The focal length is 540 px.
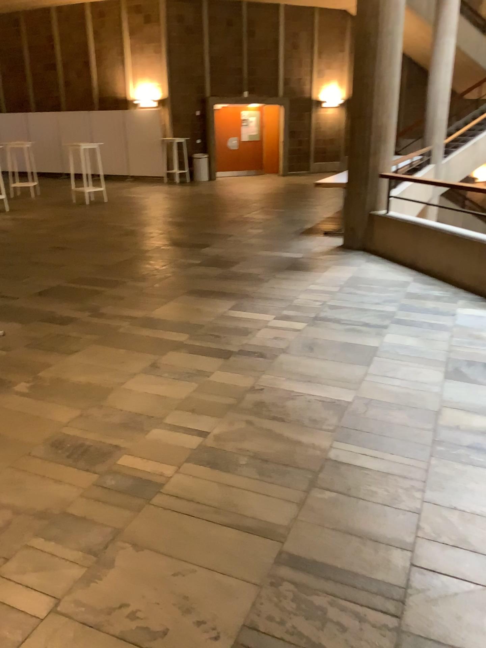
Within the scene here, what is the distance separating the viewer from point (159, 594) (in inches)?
70.8

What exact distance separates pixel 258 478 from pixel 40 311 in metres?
3.01

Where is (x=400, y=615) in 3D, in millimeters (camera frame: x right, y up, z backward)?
(499, -937, -1717)

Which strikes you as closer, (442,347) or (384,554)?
(384,554)

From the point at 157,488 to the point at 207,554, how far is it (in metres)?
0.46

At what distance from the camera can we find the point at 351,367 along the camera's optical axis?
11.3 feet

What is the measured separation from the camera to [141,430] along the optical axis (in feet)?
9.14

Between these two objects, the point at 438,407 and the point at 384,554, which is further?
the point at 438,407

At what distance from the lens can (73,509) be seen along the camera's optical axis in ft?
7.28

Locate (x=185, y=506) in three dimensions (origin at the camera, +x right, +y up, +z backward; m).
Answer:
(-0.25, -0.76, -2.22)

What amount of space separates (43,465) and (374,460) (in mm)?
1546

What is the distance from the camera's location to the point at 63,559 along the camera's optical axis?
196cm

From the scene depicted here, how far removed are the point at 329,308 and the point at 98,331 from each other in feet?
6.20

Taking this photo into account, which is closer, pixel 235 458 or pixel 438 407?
pixel 235 458

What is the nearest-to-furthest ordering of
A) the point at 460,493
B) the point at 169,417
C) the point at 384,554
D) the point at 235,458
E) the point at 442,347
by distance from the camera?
the point at 384,554
the point at 460,493
the point at 235,458
the point at 169,417
the point at 442,347

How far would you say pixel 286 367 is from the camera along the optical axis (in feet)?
11.4

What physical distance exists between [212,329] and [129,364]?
31.8 inches

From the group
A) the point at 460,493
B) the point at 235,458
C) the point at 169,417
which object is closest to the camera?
the point at 460,493

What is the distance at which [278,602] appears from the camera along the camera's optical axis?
5.78 ft

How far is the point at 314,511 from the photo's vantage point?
2.19 meters

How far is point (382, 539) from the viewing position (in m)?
2.04

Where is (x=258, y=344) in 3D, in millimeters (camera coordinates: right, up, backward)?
(101, -158, -3826)

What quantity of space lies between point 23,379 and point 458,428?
258 cm
